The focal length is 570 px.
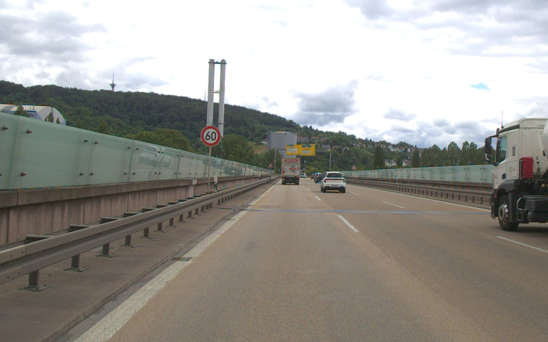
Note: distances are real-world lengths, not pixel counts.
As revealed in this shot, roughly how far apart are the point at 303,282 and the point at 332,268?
1.38 metres

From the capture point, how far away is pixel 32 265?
5954 mm

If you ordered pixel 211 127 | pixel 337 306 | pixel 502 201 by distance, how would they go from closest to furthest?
pixel 337 306 < pixel 502 201 < pixel 211 127

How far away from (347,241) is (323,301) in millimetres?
6253

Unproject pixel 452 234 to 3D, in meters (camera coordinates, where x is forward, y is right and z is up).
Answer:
(14.91, 4.74, -1.59)

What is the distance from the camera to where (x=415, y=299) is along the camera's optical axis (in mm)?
7018

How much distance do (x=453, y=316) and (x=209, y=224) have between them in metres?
10.5

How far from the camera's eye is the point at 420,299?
699 cm

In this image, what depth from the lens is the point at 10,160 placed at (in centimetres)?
805

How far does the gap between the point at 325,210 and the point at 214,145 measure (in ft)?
18.3

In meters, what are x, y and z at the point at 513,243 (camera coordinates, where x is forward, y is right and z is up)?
(12.97, 5.55, -1.59)

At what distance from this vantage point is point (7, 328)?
17.6 ft

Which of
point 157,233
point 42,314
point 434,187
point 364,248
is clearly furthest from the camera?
point 434,187

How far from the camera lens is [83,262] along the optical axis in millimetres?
8875

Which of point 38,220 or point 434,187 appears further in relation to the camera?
point 434,187

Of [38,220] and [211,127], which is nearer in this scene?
[38,220]

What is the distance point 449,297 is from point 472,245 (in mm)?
5789

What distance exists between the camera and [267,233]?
47.5ft

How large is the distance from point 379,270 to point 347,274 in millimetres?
614

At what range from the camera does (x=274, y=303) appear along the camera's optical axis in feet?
22.5

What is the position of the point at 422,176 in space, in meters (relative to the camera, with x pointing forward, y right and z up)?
(47.47, 12.45, -0.43)

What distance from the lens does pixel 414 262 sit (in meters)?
10.1
